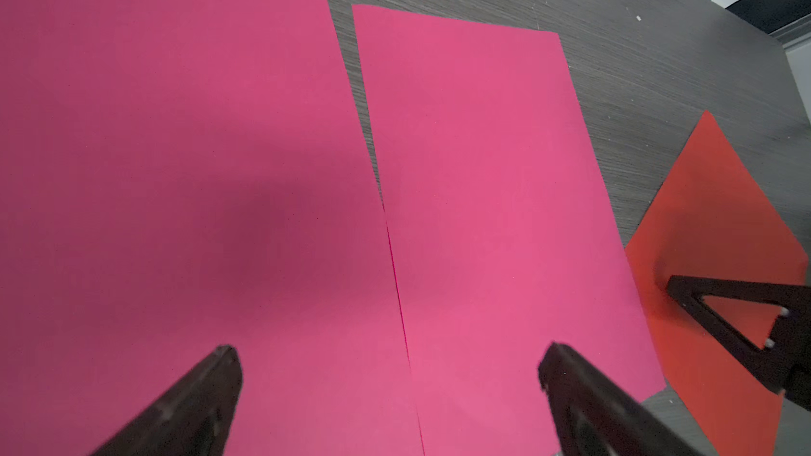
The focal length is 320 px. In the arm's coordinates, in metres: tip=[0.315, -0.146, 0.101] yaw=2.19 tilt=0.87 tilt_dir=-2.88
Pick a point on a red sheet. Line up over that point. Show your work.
Red sheet: pixel (716, 204)
Where the gripper would land: (324, 338)
Error right in the picture ≈ 0.418 m
Error up in the picture ≈ 0.108 m
Picture right, in the arm's axes = (cos(yaw), sin(yaw)) = (cos(2.19), sin(2.19)) = (-0.580, 0.814)
Picture up, in the arm's axes = (-sin(yaw), cos(yaw)) = (-0.814, -0.580)
Move = error right × picture right + error up × picture up = 0.418 × (-0.580, 0.814) + 0.108 × (-0.814, -0.580) = (-0.330, 0.278) m
Target = tip + move = (0.315, -0.146) + (-0.330, 0.278) = (-0.015, 0.132) m
Distance to move = √((-0.330)² + 0.278²) = 0.431 m
Lined up already (within 0.02 m)? 0.431 ≥ 0.02, so no
